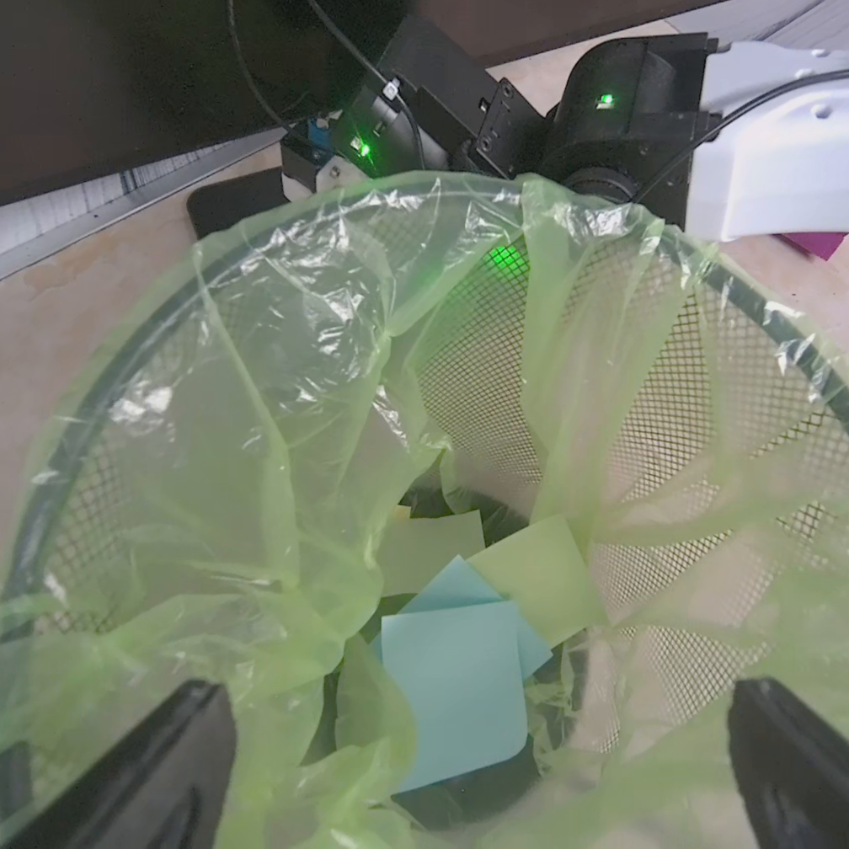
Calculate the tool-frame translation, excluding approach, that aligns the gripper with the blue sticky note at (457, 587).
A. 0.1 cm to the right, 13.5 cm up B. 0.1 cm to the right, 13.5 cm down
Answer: B. 0.1 cm to the right, 13.5 cm down
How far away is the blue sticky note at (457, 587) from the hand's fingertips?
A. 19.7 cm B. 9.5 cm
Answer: A. 19.7 cm
